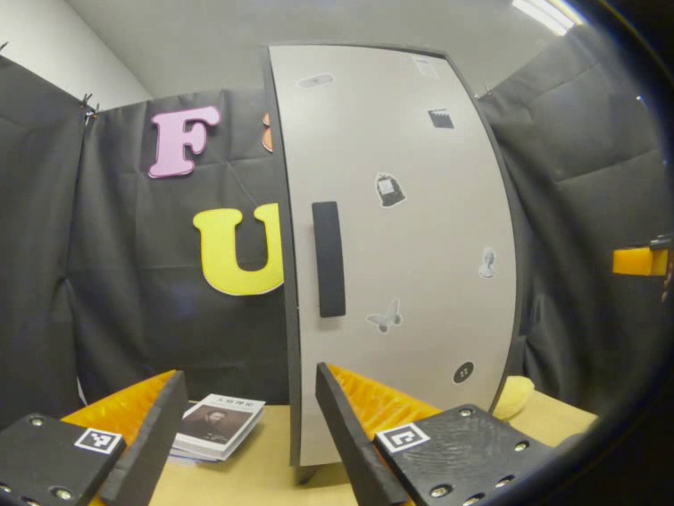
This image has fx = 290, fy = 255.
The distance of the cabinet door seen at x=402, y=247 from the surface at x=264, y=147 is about 75.3 centimeters.
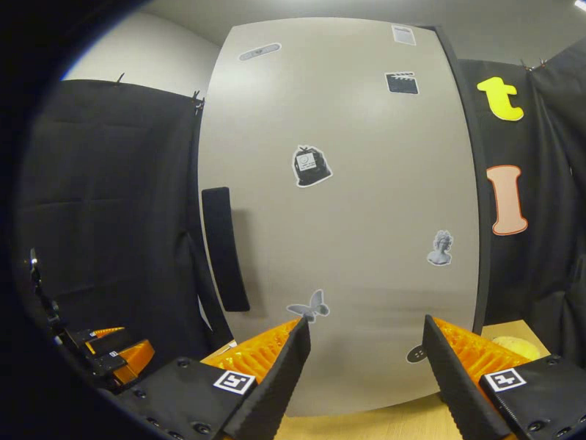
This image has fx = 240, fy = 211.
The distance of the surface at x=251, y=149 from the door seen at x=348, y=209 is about 13.5 centimeters.
